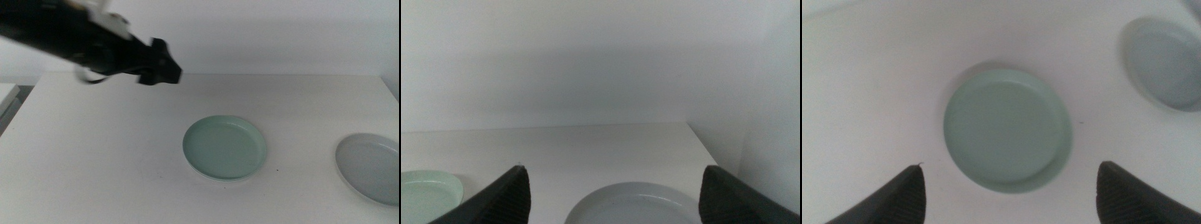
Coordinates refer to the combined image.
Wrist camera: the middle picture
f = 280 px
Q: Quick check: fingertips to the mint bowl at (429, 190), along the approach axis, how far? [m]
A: About 0.264 m, forward only.
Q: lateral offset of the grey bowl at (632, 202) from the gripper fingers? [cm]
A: Approximately 3.9 cm right.
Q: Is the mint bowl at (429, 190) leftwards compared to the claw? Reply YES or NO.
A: YES
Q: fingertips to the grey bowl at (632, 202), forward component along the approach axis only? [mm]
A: About 230 mm along the axis.
